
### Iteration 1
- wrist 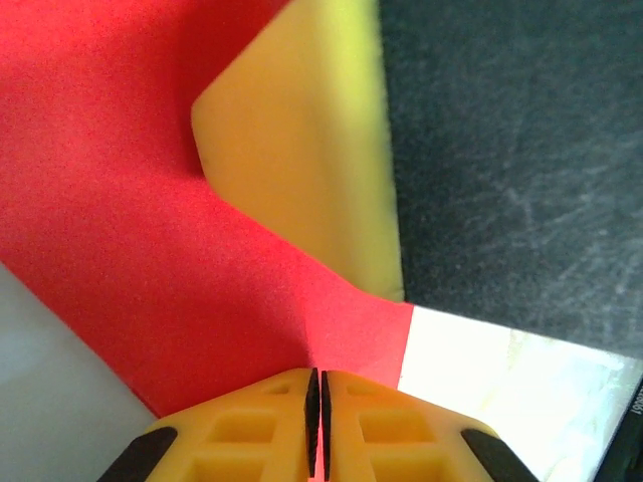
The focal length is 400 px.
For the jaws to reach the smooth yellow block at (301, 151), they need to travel 2 millimeters to the left, 62 millimeters up and 24 millimeters back.

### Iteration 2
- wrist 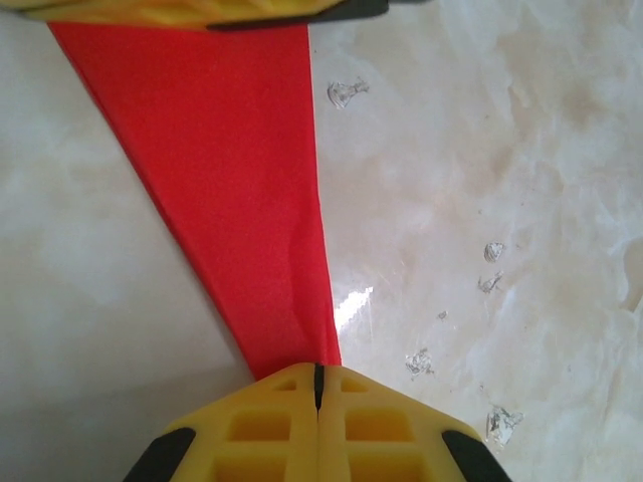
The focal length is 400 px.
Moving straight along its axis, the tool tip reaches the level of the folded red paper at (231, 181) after 18 millimeters.
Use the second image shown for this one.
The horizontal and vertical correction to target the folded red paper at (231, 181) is 20 millimeters to the left and 45 millimeters up.
